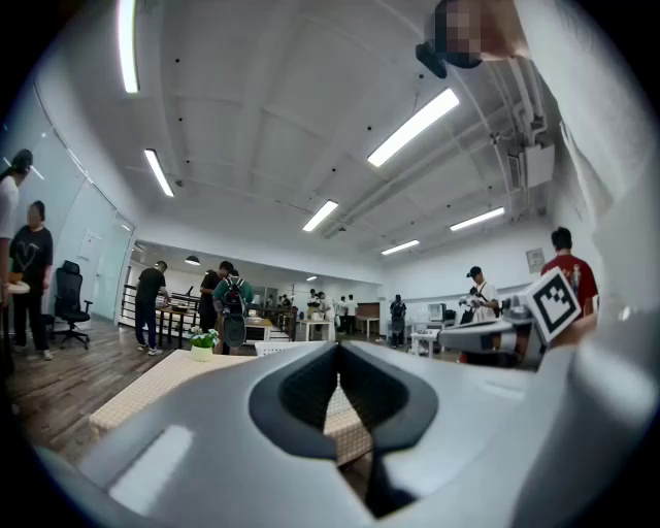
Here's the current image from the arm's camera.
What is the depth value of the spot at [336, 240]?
Looks like 498.7 centimeters.
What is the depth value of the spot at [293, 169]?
Looks like 270.3 centimeters.
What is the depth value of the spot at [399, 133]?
Looks like 123.6 centimeters.
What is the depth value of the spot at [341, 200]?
Looks like 340.5 centimeters.
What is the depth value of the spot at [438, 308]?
Looks like 342.5 centimeters.
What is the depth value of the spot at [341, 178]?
Looks like 282.6 centimeters.
